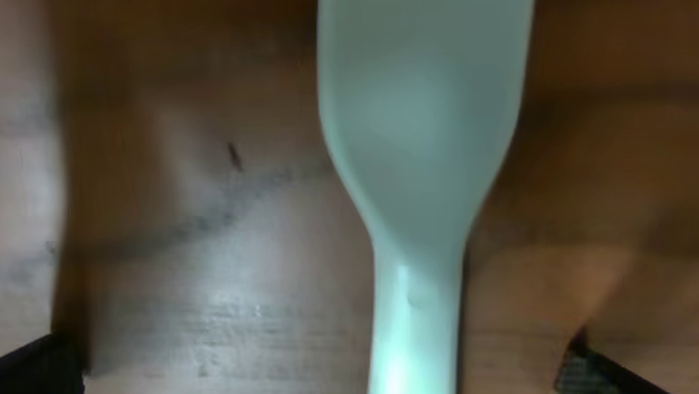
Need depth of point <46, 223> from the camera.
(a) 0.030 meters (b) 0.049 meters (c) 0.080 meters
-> c
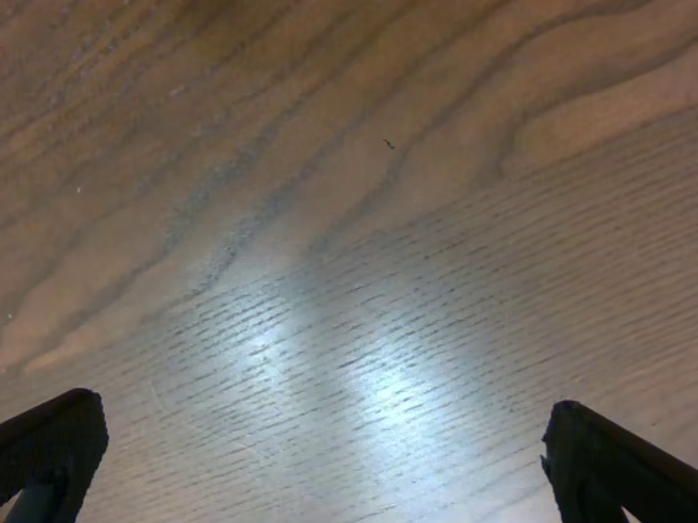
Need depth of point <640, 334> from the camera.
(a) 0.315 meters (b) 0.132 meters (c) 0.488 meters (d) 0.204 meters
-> d
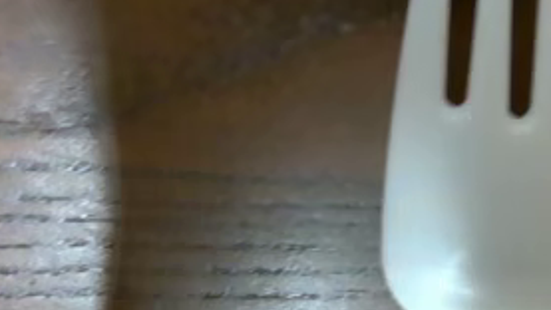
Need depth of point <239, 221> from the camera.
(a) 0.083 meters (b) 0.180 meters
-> a
